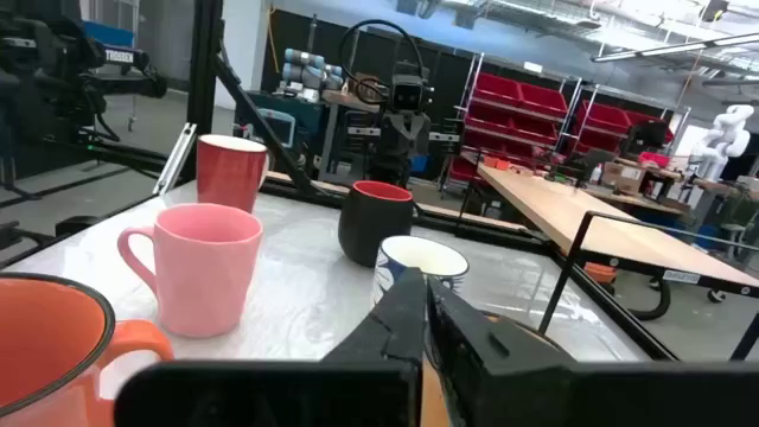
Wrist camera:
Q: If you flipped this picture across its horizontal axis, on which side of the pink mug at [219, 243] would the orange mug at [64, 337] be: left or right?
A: left
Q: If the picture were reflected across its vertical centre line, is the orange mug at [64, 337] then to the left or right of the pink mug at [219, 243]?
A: right
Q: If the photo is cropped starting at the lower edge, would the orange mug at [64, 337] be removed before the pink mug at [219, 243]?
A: yes
